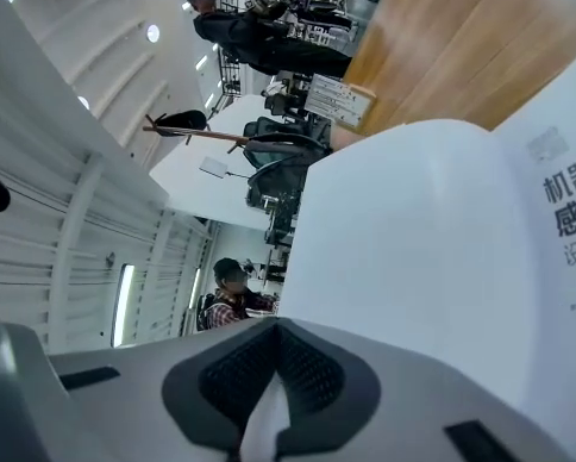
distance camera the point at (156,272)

299.6 centimeters.

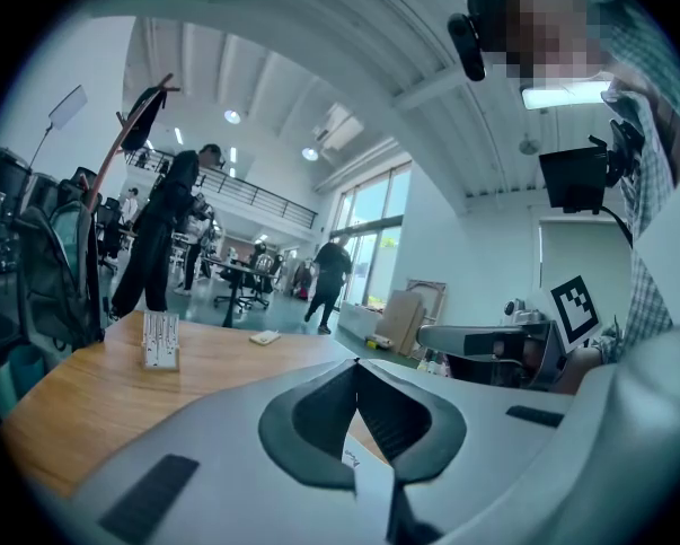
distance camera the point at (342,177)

522.4 centimeters.

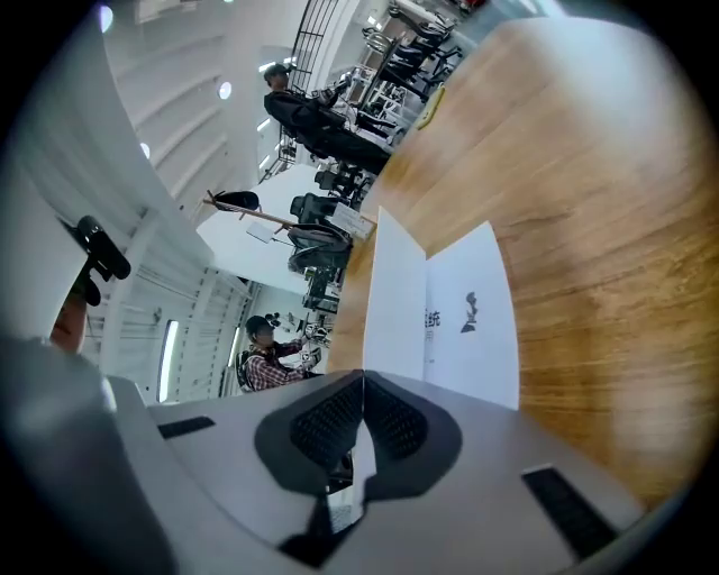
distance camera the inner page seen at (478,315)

14.6 centimeters.

